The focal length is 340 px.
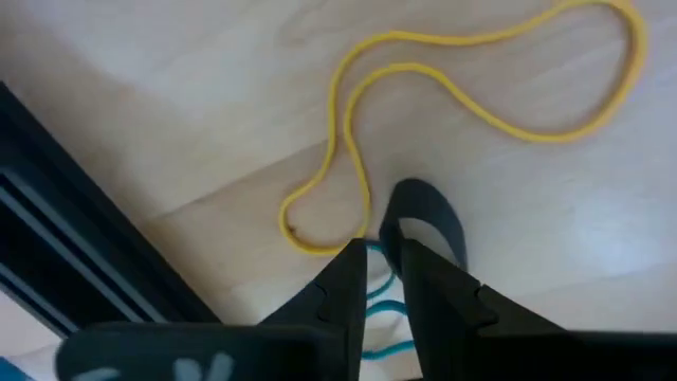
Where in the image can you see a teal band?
(382, 313)

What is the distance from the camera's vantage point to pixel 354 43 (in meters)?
0.101

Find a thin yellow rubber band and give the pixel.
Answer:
(447, 83)

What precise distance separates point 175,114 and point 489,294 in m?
0.114

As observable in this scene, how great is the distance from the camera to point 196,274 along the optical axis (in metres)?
0.160

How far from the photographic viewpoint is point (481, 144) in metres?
0.110

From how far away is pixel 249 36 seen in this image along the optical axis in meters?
0.104

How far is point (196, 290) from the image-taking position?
0.538 ft

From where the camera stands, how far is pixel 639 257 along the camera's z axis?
4.80 inches

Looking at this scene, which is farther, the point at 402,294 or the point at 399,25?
the point at 402,294

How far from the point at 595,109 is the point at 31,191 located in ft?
0.636

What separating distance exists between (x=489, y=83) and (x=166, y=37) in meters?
0.101

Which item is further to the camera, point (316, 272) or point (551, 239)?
point (316, 272)

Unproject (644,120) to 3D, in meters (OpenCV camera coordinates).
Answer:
(0.089, -0.022, 0.099)

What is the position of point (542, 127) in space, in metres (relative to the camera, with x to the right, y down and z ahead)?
(0.062, -0.021, 0.104)

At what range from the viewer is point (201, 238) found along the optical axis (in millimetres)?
149

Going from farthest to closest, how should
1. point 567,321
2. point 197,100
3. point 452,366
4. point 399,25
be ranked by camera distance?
point 567,321 → point 197,100 → point 399,25 → point 452,366

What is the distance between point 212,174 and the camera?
0.131 m

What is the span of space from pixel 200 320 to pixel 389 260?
104mm
